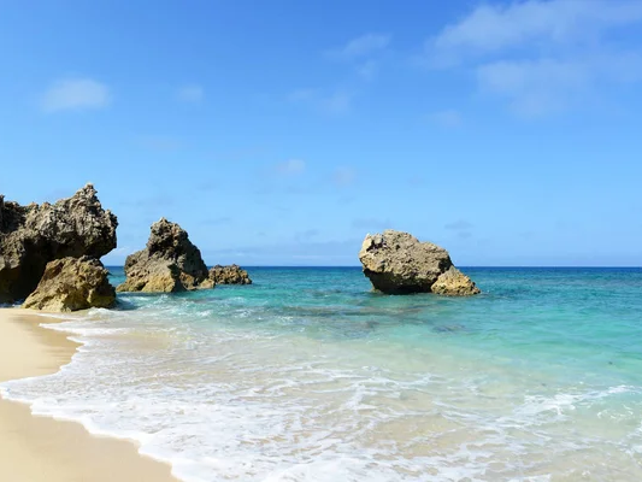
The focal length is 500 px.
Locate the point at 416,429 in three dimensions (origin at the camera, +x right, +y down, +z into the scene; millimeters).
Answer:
(979, 1941, 5195)

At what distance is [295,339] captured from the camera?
1150 cm

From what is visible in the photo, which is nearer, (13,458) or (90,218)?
(13,458)

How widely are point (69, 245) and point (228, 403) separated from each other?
17742mm

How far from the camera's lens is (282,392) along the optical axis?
21.6ft

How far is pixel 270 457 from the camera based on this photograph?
4.30 m

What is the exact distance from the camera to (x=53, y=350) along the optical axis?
372 inches

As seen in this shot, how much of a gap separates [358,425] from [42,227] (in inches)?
744

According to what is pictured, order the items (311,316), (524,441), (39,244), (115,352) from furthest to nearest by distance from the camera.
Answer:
(39,244), (311,316), (115,352), (524,441)

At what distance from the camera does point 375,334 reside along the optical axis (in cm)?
1217

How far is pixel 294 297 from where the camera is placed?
2730 cm

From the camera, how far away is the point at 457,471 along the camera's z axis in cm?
419

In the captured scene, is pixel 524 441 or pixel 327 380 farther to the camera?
pixel 327 380

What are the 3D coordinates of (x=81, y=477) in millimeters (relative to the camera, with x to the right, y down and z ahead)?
(-1770, 1749, 3707)

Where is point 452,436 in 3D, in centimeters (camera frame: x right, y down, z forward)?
(130, 194, 501)

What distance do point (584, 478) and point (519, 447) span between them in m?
0.69

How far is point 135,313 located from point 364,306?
8.72 m

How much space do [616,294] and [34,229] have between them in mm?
28058

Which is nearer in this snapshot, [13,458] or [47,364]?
[13,458]

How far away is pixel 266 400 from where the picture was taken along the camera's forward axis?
614 cm

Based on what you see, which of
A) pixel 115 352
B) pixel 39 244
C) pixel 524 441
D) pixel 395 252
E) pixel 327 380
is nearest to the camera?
pixel 524 441

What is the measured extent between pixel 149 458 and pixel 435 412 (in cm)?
318

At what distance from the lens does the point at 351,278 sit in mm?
57248
